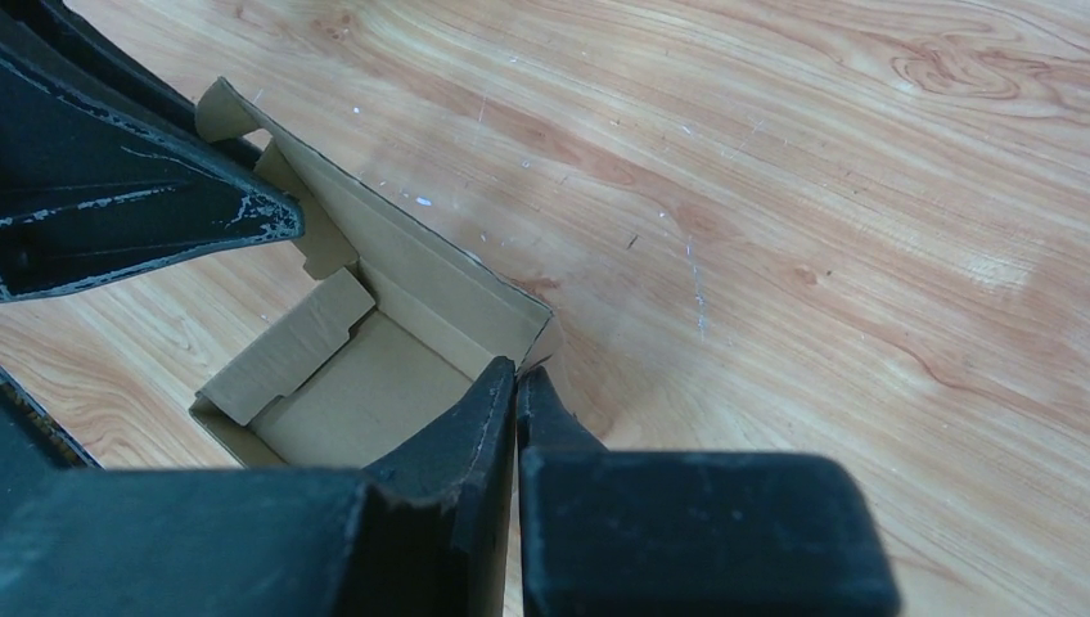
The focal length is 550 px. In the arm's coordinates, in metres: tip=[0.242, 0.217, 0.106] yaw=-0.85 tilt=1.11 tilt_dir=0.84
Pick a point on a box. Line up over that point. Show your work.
Box: pixel (373, 356)
Going straight down, the gripper lands at: (581, 392)
Error right in the image ≈ -0.096 m
Error up in the image ≈ 0.018 m
Image right, in the arm's axes = (cos(yaw), sin(yaw)) = (cos(-0.85), sin(-0.85)) = (0.660, -0.751)
Image up, in the arm's axes = (-sin(yaw), cos(yaw)) = (0.751, 0.660)
Move = error right * image right + error up * image up = -0.096 * (0.660, -0.751) + 0.018 * (0.751, 0.660) = (-0.050, 0.084) m
Goal = tip + move = (0.242, 0.217) + (-0.050, 0.084) = (0.192, 0.301) m
Length of the move = sqrt((-0.050)^2 + 0.084^2) = 0.098 m
Already lined up (within 0.02 m)? 0.098 >= 0.02, so no
